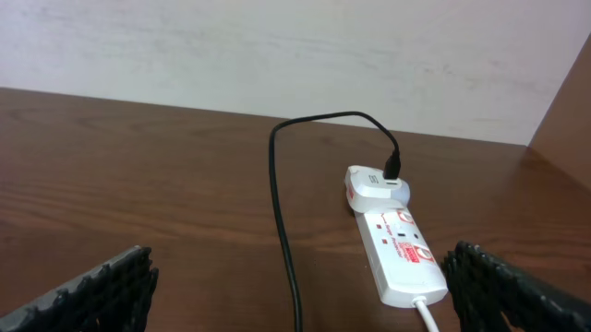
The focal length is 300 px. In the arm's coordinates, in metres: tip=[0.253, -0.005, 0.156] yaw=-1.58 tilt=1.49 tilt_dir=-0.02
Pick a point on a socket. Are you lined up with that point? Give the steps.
Socket: at (398, 242)
Going straight down, the gripper lands: below the picture
Offset right in the picture ~ 0.123 m
Offset up in the picture ~ 0.163 m
Picture right, in the arm's axes = (cos(yaw), sin(yaw)) = (cos(-1.58), sin(-1.58)) = (-0.009, -1.000)
Picture up, in the arm's axes = (-sin(yaw), cos(yaw)) = (1.000, -0.009)
Move = offset right * picture right + offset up * picture up = 0.123 * (-0.009, -1.000) + 0.163 * (1.000, -0.009) = (0.162, -0.124) m
Target = tip + move = (0.253, -0.005) + (0.162, -0.124) = (0.415, -0.129) m
Length of the move = sqrt(0.162**2 + (-0.124)**2) = 0.204 m
Lined up (within 0.02 m)? 0.204 >= 0.02, so no
